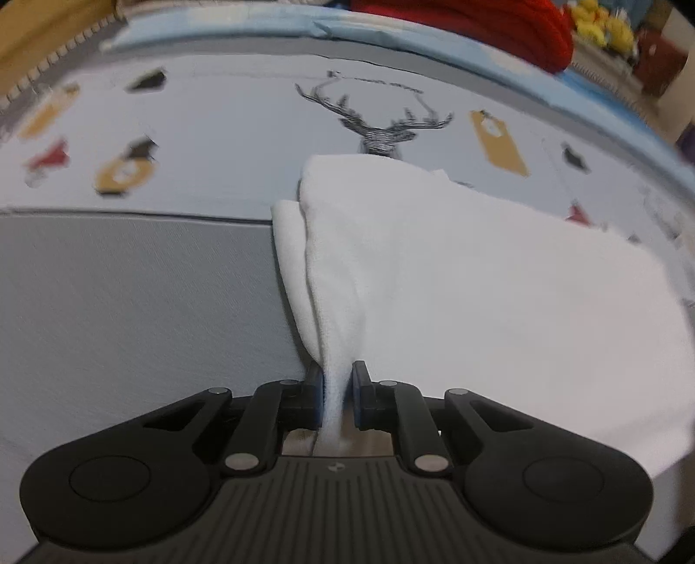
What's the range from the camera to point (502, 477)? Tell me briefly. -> In this image, the depth of point (502, 477) is roughly 2.0 in.
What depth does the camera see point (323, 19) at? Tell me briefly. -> The estimated depth of point (323, 19) from the camera is 16.4 in.
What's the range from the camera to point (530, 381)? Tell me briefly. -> Relative to the camera, point (530, 381) sits at a depth of 7.2 in.
